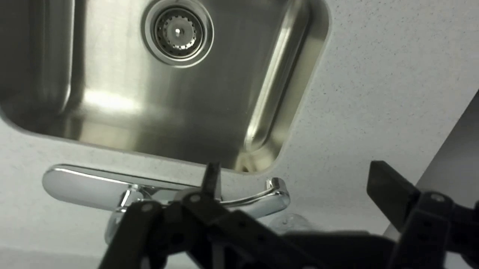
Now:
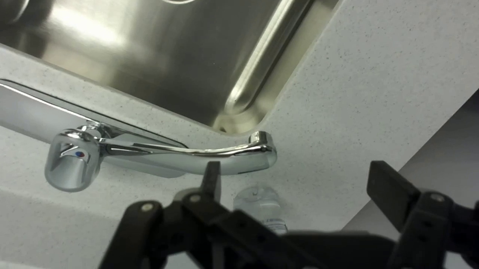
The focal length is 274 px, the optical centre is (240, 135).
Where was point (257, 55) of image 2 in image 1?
[264, 95]
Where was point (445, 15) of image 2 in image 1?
[424, 36]
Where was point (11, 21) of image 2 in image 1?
[59, 112]
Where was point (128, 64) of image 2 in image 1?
[154, 124]
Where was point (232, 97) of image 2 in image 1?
[249, 134]
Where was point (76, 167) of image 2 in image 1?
hidden
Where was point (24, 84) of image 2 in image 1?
[77, 165]
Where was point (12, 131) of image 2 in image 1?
[72, 204]
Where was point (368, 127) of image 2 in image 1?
[378, 144]
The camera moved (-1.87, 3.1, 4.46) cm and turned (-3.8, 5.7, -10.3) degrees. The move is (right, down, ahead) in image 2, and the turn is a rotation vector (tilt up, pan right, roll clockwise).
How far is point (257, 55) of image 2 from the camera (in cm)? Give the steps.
Same point in image 1: (264, 95)
Lens distortion: small
Corrected for the turn = (264, 95) rotated by (3.8, -5.7, 10.3) degrees = (245, 79)
Parallax in y = 79 - 55 = 24 px
Pixels from centre = 79 - 135 = -56 px
Depth = (focal length * move down - pixels from centre * move ahead) / parallax = (274 * 3.1 - (-56) * 4.46) / 24 = (849.4 - (-249.76)) / 24 = 1099.16 / 24 = 45.8 cm
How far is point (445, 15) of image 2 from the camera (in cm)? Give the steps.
Same point in image 1: (424, 36)
Lens distortion: small
Corrected for the turn = (424, 36) rotated by (3.8, -5.7, 10.3) degrees = (406, 53)
Parallax in x = 406 - 445 = -39 px
Pixels from centre = 406 - 240 = 166 px
Depth = (focal length * move right - pixels from centre * move ahead) / parallax = (274 * (-1.87) - 166 * 4.46) / (-39) = (-512.38 - 740.36) / (-39) = -1252.74 / (-39) = 32.1 cm
